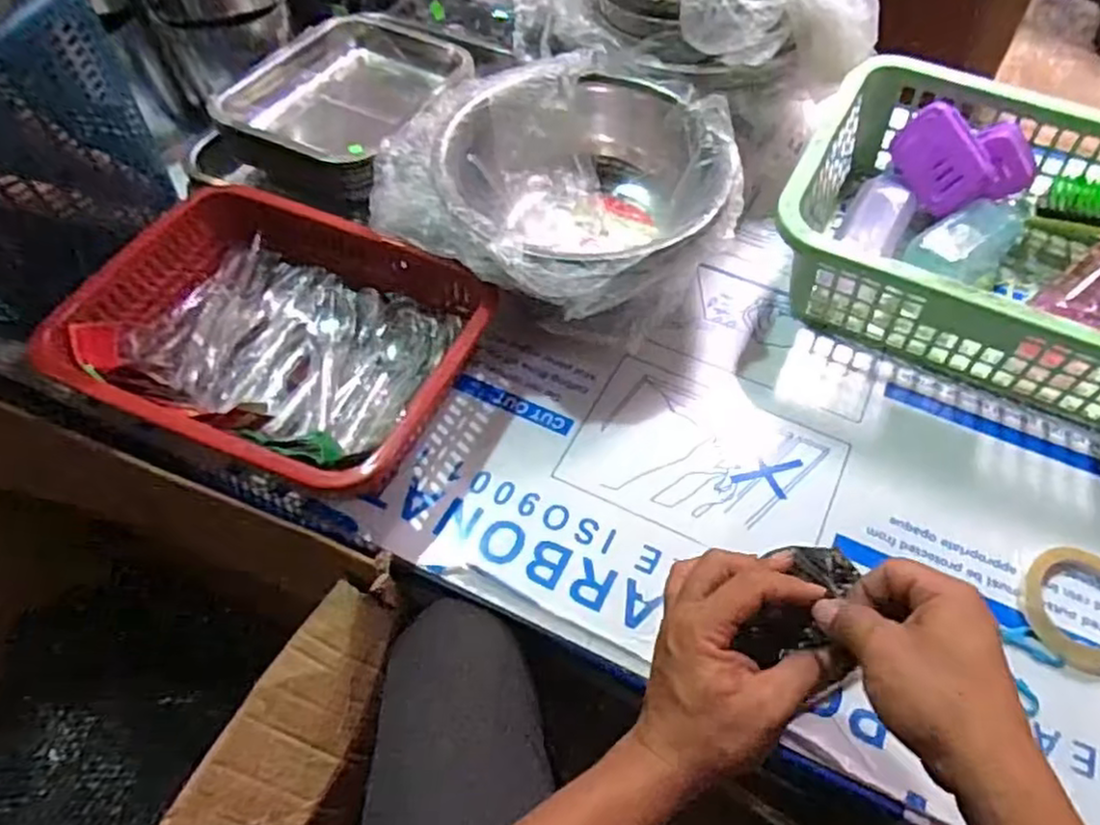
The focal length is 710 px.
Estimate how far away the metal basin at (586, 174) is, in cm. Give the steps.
Endpoints: (433, 167), (739, 169)
Real size ≈ 29.9 cm
Apparent size = sqrt((739 - 433)^2 + (169 - 167)^2) = 306 px
Distance = focal length * real size / apparent size = 710 * 29.9 / 306 = 69.4 cm
